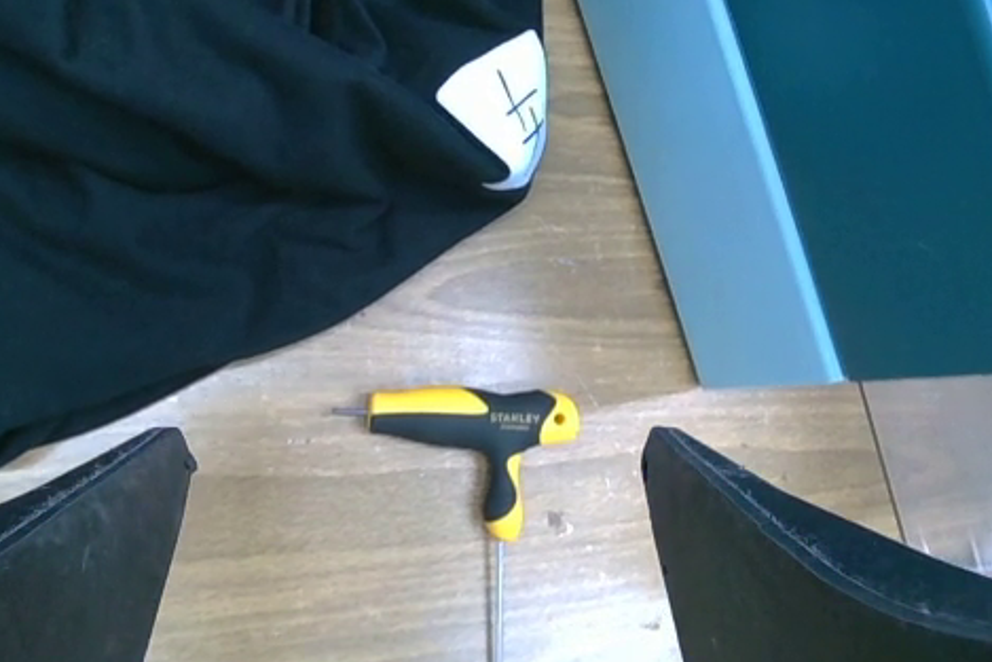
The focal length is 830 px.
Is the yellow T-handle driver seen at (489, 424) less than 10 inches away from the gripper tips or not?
Yes
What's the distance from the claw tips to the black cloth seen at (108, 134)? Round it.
About 6 inches
